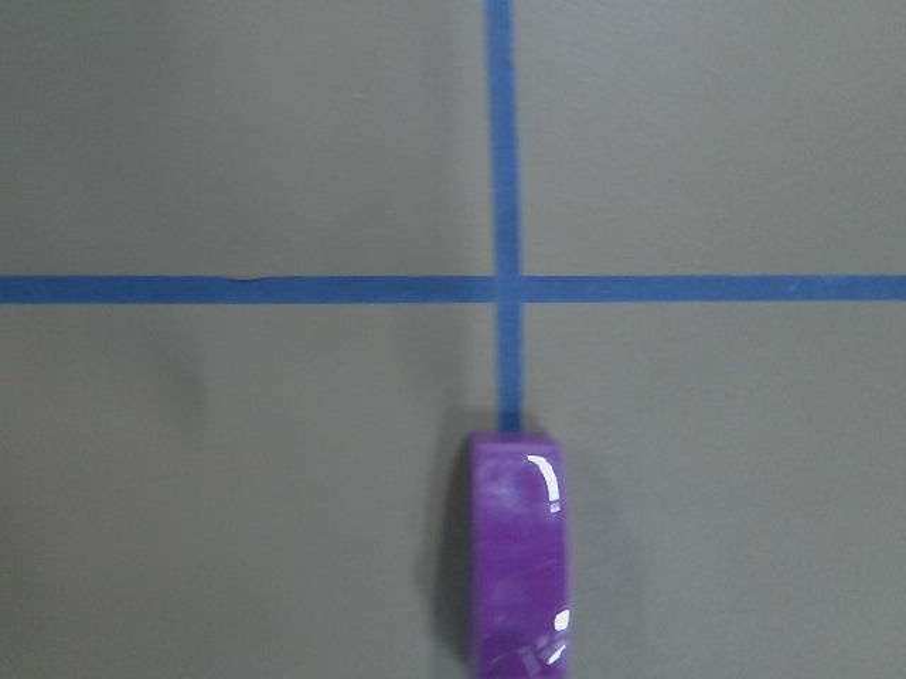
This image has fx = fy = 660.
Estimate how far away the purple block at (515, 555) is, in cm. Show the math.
Physical size ~ 3.1 cm
Edges: (472, 556), (564, 555)
Size in the image = sqrt((564 - 472)**2 + (556 - 555)**2) = 92 px
Distance = focal length * physical size / size in the image = 660 * 3.1 / 92 = 22.2 cm
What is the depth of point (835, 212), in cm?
27.2
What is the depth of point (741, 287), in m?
0.27
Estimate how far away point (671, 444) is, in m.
0.26
